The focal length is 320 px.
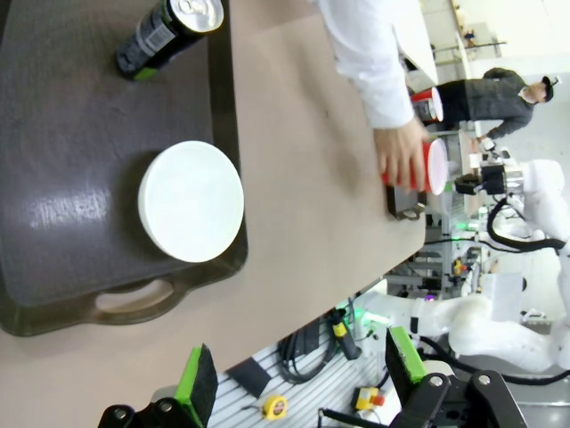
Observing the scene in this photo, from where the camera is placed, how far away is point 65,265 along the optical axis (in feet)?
0.780

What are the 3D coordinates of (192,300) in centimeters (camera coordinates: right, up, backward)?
(-10.4, -9.3, -34.9)

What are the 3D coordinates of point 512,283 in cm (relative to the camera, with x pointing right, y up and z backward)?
(176.9, -49.7, -204.1)

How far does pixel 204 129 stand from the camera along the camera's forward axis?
0.359 m

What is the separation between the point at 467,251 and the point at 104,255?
261.0 cm

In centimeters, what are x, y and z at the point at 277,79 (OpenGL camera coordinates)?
(-1.1, 21.3, -46.5)

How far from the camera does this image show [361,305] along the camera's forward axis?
968 mm

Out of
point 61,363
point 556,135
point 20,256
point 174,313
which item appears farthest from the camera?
point 556,135

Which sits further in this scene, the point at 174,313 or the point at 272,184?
the point at 272,184

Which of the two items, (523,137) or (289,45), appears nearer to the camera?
(289,45)

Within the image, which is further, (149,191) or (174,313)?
(174,313)

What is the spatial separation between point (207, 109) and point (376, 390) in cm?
103.2

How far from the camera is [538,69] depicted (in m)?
3.194

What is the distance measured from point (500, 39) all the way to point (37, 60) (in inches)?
208.09

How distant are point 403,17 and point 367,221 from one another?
969mm

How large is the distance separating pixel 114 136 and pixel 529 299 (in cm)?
473.4

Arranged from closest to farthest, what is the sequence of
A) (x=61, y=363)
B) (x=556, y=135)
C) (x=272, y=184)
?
(x=61, y=363)
(x=272, y=184)
(x=556, y=135)

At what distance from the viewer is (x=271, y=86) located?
0.454 m

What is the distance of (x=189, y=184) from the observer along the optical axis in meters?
0.287

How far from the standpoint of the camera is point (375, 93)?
0.457 metres

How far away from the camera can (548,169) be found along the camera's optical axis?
61.3cm

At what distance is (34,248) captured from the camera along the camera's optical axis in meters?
0.215

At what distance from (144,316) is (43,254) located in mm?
108
